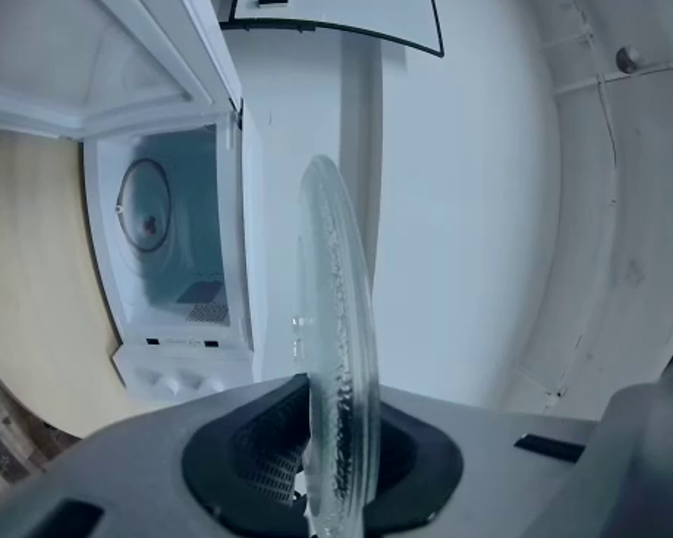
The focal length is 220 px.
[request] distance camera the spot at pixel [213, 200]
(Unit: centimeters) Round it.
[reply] About 46 centimeters.
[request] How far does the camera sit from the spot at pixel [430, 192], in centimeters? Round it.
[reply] About 99 centimeters.
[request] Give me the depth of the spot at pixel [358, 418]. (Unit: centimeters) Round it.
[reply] About 8 centimeters.
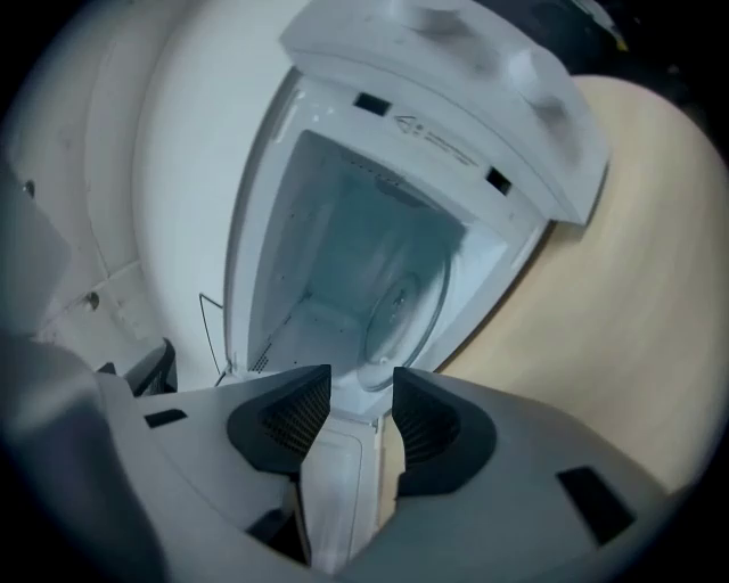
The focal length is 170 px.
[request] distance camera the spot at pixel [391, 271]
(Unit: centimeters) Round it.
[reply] About 40 centimeters.
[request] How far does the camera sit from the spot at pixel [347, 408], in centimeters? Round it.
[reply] About 23 centimeters.
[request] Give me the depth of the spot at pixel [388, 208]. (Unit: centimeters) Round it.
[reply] About 34 centimeters.
